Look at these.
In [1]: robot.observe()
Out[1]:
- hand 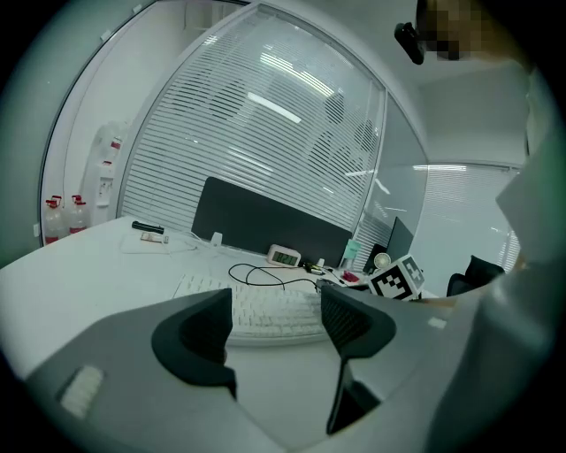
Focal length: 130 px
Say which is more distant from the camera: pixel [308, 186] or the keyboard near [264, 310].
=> Pixel [308, 186]
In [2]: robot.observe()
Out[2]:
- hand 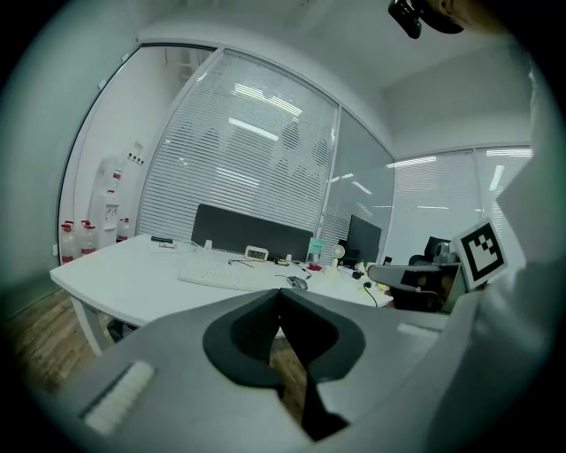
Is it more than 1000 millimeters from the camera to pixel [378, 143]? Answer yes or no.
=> Yes
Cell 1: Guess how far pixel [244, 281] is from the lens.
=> 357 millimeters
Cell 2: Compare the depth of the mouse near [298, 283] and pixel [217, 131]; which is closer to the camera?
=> The mouse near [298, 283]
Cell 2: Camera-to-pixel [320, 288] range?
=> 594 millimeters
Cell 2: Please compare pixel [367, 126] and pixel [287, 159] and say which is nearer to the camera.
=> Pixel [287, 159]
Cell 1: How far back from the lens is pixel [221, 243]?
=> 504 millimeters
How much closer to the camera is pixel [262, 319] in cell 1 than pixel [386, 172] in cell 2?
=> 1318 millimeters
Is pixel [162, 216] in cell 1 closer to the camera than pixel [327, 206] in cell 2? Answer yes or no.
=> Yes
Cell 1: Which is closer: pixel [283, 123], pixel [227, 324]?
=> Pixel [227, 324]
